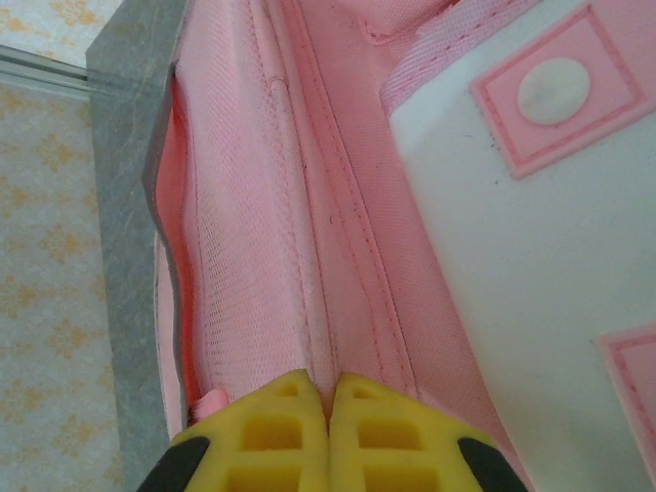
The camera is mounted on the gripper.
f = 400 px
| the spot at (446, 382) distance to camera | 12.7 cm |
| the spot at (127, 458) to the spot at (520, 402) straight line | 58.9 cm |
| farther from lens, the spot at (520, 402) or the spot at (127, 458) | the spot at (127, 458) |
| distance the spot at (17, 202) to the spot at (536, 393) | 68.9 cm |
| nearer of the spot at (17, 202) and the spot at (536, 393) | the spot at (536, 393) |
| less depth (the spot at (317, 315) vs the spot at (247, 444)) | the spot at (247, 444) |
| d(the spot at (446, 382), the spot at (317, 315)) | 5.8 cm |
